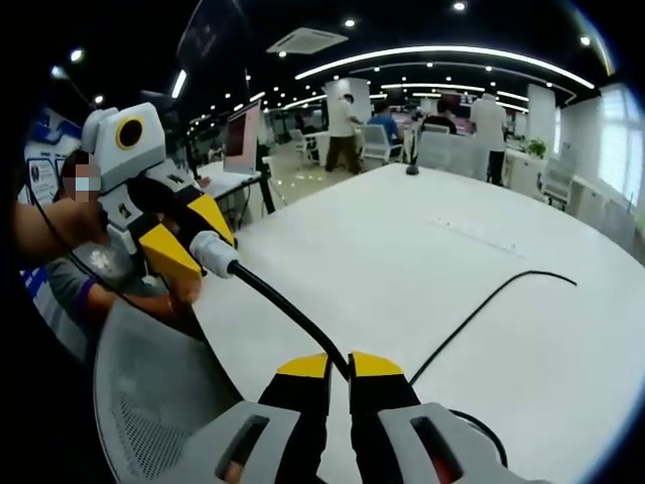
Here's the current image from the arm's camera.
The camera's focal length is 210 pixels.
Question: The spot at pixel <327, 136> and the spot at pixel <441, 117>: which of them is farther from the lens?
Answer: spot at pixel <327, 136>

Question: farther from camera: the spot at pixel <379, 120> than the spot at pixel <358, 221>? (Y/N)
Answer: Y.

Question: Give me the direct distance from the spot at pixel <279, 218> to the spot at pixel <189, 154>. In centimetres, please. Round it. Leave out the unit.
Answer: 103

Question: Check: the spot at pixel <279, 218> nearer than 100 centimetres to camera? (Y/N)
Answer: Y.

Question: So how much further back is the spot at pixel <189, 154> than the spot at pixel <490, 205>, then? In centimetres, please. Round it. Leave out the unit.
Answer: 46

